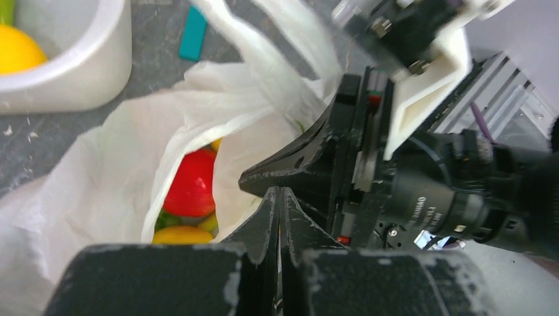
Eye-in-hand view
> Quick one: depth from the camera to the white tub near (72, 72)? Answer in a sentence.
The camera sees the white tub near (72, 72) at a depth of 8.8 inches.
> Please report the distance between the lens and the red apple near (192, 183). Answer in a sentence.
The distance between the lens and the red apple near (192, 183) is 11.4 inches.
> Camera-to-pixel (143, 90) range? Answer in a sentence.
In this image, the depth of pixel (143, 90) is roughly 14.4 inches.
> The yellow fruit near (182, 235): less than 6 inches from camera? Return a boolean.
False
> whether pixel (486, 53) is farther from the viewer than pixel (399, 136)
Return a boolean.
True
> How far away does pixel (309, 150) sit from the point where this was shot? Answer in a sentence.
The camera is separated from pixel (309, 150) by 6.5 inches.
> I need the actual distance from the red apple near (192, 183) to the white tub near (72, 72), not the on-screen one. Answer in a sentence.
The white tub near (72, 72) lies at a distance from the red apple near (192, 183) of about 5.4 inches.
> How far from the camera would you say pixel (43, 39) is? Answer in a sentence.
In camera coordinates, pixel (43, 39) has a depth of 13.6 inches.
